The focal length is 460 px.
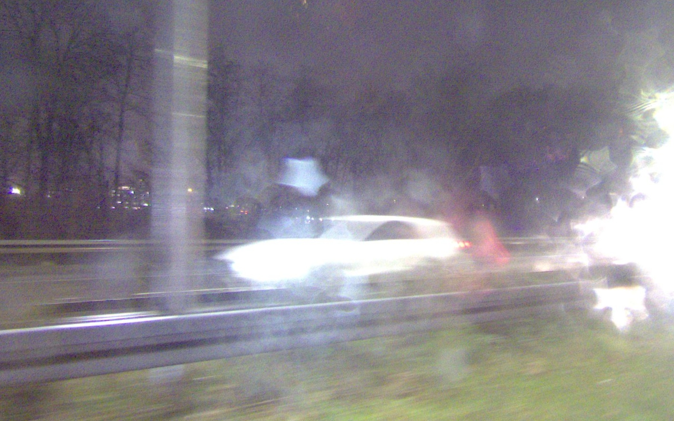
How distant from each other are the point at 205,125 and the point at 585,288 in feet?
121

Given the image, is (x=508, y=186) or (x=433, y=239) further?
(x=508, y=186)

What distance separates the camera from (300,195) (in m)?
20.2

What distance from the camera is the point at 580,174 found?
30894mm

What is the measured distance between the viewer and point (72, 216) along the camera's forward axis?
49.4 feet

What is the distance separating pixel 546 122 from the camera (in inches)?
1331

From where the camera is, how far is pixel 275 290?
28.7ft

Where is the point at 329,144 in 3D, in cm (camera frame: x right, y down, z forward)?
(-53, -543, 4015)

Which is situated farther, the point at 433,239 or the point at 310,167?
the point at 310,167

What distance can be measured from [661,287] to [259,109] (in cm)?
3872

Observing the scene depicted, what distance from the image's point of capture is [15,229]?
14.4 meters

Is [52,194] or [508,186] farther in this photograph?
[508,186]

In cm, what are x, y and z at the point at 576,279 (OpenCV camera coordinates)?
(257, 72, 474)

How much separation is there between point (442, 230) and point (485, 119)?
13530 millimetres

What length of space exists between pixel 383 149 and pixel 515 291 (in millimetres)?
18769

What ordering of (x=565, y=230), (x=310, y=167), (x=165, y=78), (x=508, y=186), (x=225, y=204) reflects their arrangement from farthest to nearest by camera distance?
(x=508, y=186) → (x=565, y=230) → (x=310, y=167) → (x=225, y=204) → (x=165, y=78)

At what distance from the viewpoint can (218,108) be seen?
38.9m

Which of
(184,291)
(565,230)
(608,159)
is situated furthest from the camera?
(608,159)

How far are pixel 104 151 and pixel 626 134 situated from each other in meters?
62.7

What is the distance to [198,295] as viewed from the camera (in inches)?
325

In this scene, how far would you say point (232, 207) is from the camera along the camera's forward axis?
18.6m

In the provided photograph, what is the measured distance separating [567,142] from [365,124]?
67.9 feet

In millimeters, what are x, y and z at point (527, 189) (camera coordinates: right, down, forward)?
(15708, -1658, 36772)
